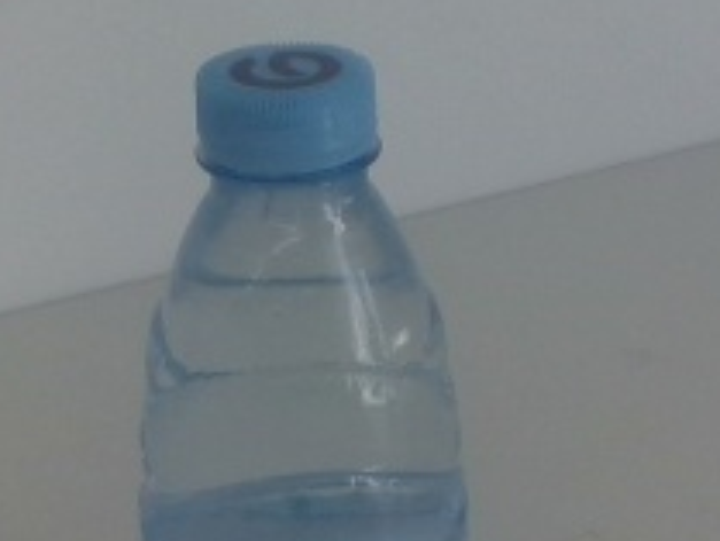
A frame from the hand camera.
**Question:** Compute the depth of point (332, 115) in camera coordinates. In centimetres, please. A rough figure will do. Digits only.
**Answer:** 27

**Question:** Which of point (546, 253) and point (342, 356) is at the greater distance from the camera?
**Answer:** point (546, 253)

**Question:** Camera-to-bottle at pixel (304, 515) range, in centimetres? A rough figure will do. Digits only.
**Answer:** 29

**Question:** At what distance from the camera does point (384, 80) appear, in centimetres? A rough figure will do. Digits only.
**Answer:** 61

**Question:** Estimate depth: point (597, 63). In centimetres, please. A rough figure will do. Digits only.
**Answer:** 65

